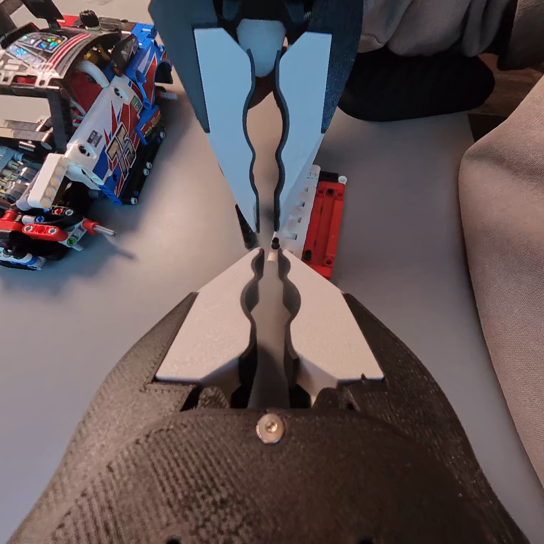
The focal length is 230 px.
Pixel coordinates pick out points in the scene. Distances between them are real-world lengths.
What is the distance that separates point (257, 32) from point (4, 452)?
265 mm

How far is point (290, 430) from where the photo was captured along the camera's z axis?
5.0cm

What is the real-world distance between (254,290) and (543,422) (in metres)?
0.17

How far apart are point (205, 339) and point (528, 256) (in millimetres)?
195

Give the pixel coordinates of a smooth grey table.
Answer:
[176,294]

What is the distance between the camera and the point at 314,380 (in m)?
0.07

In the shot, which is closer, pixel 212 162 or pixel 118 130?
pixel 118 130

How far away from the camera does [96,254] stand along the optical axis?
175 mm

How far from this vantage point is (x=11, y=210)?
0.15m

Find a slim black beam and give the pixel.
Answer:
(246,232)

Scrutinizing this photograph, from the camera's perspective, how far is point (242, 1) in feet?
0.34

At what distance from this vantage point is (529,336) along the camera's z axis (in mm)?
133

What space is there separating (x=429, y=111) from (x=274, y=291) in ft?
0.85

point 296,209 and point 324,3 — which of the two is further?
point 296,209

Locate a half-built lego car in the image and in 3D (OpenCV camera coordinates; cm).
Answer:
[97,141], at (-12.5, -9.3, 16.3)

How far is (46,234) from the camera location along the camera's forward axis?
0.15 metres

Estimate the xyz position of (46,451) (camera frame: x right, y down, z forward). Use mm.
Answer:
(-126, 100, 127)

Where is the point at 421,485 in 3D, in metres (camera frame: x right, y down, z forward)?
(0.028, 0.040, 0.042)

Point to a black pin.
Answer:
(275, 243)

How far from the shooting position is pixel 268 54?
0.13 m

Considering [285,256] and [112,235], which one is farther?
[112,235]
